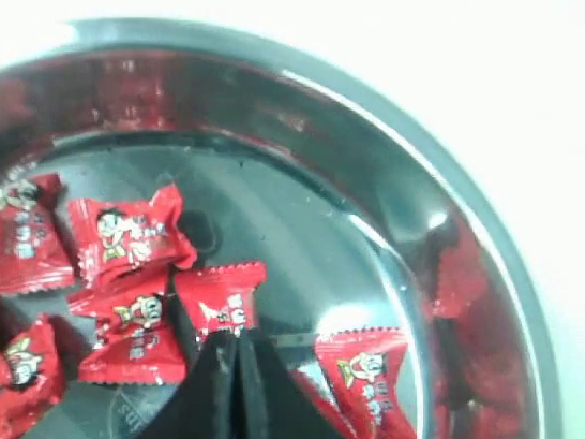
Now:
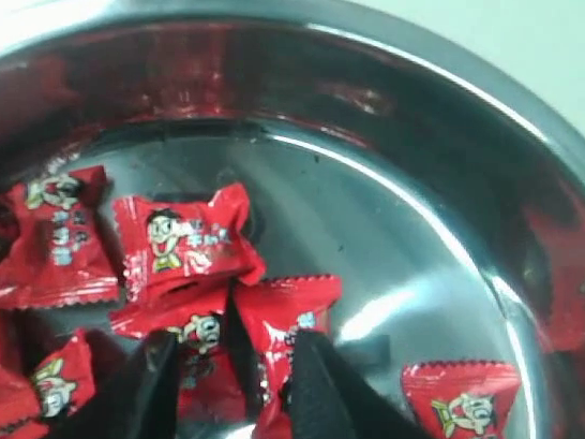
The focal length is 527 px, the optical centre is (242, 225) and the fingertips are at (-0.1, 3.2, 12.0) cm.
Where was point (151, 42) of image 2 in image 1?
[99, 67]
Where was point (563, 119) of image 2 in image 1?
[433, 140]
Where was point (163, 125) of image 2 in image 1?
[111, 135]
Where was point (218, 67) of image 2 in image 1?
[159, 87]
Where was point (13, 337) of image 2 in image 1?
out of view
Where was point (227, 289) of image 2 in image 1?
[167, 273]
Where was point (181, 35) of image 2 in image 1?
[124, 62]
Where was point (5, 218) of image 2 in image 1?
out of view
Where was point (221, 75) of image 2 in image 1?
[162, 94]
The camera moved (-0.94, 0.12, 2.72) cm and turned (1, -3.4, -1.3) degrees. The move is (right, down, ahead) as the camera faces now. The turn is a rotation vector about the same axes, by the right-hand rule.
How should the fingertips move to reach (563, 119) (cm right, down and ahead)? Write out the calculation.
Match in image 1: (433, 140)
Lens distortion: small
With the camera's turn undone = (433, 140) rotated by (-1, 3.4, 1.3) degrees = (470, 152)
Parallax in x = 470 - 563 = -93 px
Pixels from centre = 470 - 242 = 228 px
Depth = (focal length * move right - pixels from centre * move ahead) / parallax = (527 * (-0.94) - 228 * 2.72) / (-93) = (-495.38 - 620.16) / (-93) = -1115.54 / (-93) = 12.0 cm
Right of the camera = (x - centre x) * depth / focal length = (563 - 242) * 12.0 / 527 = 7.3 cm
Down from the camera = (y - centre y) * depth / focal length = (119 - 225) * 12.0 / 527 = -2.4 cm
From the fingertips = (right, down, depth) - fingertips = (7.3, -2.4, 12.0) - (-0.1, 3.2, 12.0) = (7.4, -5.6, 0.0) cm
Between the fingers? no
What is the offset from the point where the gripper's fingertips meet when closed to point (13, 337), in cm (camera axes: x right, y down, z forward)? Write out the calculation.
Match in image 1: out of view, so can't triangulate
Estimated depth ~ 13.6 cm
Right of the camera = (x - centre x) * depth / focal length = (13 - 242) * 13.6 / 527 = -5.9 cm
Down from the camera = (y - centre y) * depth / focal length = (337 - 225) * 13.6 / 527 = 2.9 cm
From the fingertips = (right, down, depth) - fingertips = (-5.9, 2.9, 13.6) - (-0.1, 3.2, 12.0) = (-5.8, -0.3, 1.6) cm
Between the fingers? no
